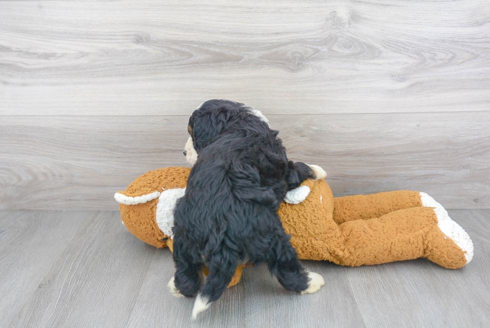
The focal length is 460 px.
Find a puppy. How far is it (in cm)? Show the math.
Pixel: (234, 203)
Edges: (218, 298), (237, 102)
Apparent size = √((237 - 218)² + (298 - 102)²) = 197 px
Real size ≈ 29.4 cm
Distance = focal length · real size / apparent size = 460 · 29.4 / 197 = 68.6 cm
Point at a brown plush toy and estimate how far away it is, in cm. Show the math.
Pixel: (319, 222)
Edges: (116, 200), (469, 237)
Apparent size = √((469 - 116)² + (237 - 200)²) = 355 px
Real size ≈ 60.3 cm
Distance = focal length · real size / apparent size = 460 · 60.3 / 355 = 78.1 cm
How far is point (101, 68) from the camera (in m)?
0.96
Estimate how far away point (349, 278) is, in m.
0.77
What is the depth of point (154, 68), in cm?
95.3
